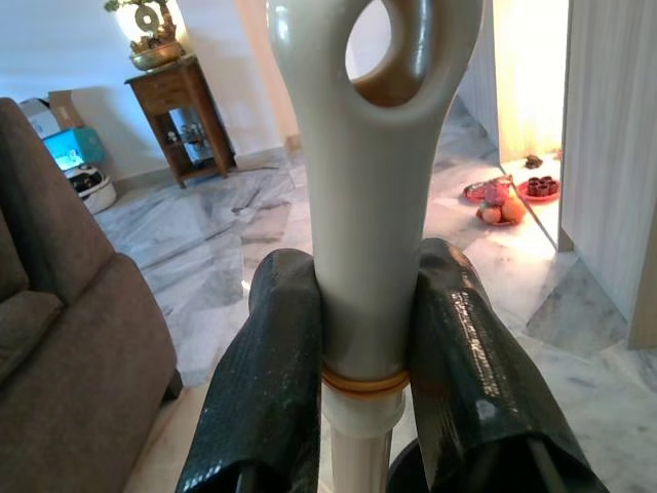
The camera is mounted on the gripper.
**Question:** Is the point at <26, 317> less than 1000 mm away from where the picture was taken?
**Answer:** yes

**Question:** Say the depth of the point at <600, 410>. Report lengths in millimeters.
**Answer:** Somewhere near 855 mm.

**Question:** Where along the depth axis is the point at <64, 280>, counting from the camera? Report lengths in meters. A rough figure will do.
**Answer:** The point at <64, 280> sits about 0.85 m away.

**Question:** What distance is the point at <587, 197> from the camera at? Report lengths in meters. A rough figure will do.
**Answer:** Looks like 1.03 m.

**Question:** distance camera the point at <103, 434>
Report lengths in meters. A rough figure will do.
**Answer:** The depth is 0.85 m.

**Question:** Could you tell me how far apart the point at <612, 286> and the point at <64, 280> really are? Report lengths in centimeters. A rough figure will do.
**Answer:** Best guess: 121 cm.

